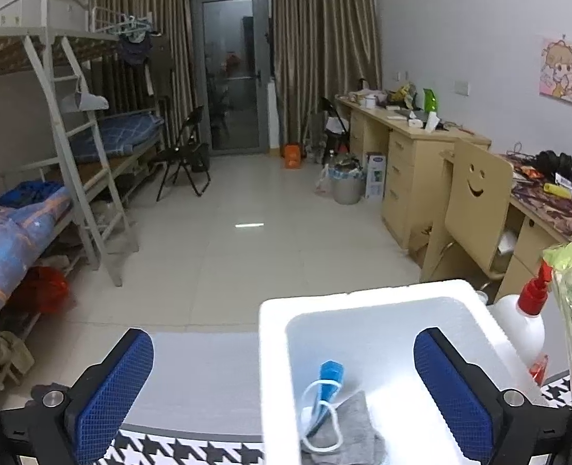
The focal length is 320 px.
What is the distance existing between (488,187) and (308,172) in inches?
89.38

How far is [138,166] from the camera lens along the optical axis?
2.776 m

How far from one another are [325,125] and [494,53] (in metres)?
1.817

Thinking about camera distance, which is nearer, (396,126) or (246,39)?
(396,126)

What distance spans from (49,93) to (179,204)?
153.0cm

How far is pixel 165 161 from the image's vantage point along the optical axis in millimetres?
2761

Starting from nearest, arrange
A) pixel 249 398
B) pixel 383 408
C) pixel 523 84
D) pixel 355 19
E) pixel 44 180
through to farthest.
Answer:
1. pixel 383 408
2. pixel 249 398
3. pixel 523 84
4. pixel 44 180
5. pixel 355 19

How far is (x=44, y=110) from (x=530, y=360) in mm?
3330

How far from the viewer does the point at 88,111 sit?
4.719 ft

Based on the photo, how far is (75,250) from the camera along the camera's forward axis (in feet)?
5.767

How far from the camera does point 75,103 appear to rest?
138.8 centimetres

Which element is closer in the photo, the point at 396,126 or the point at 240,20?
the point at 396,126

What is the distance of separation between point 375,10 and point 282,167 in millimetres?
2144

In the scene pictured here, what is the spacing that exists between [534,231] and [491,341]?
83.7 centimetres

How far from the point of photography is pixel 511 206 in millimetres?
885

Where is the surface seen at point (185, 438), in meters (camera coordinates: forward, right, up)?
(0.269, -0.104, -0.213)

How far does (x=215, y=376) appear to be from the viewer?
1.126ft

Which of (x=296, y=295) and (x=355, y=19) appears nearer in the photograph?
(x=296, y=295)

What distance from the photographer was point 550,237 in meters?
0.677

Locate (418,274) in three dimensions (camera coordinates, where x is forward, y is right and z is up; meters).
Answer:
(1.680, 0.746, -0.236)

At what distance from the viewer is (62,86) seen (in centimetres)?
127.9

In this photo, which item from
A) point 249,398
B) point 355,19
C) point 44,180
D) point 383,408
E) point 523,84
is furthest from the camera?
point 355,19

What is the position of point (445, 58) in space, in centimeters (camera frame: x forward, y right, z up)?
(186.6, 116.8, 127.7)
